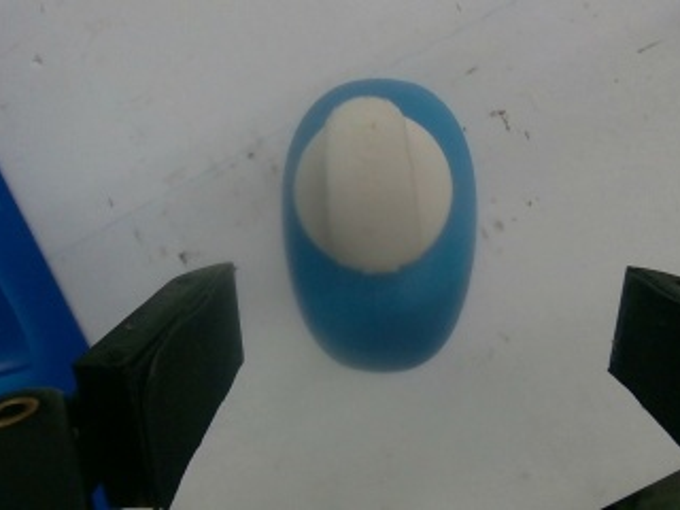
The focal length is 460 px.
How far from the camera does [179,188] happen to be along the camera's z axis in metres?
0.30

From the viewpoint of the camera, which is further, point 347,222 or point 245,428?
point 245,428

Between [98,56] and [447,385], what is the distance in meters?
0.30

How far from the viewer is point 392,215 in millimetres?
91

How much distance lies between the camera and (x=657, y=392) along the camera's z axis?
80 mm

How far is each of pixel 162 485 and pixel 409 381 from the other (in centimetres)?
22.7

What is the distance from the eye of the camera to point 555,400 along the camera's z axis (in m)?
0.27

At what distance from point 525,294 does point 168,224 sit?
22.5 cm

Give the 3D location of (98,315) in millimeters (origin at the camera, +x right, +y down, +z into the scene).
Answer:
(-151, 38, 303)

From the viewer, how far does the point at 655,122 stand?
0.26 metres

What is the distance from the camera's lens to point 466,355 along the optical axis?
27.8 centimetres

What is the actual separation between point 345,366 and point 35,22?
11.48 inches

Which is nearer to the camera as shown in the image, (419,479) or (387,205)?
(387,205)

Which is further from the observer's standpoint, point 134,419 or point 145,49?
point 145,49

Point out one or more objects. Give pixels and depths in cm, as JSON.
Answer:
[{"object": "white sheet", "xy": [587, 128], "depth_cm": 26.8}, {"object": "blue bottle", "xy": [383, 228], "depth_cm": 9.2}]

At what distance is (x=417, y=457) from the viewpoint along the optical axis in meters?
0.28

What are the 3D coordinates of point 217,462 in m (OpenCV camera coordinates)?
(-0.076, 0.130, 0.296)

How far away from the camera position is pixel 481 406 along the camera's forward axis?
277mm
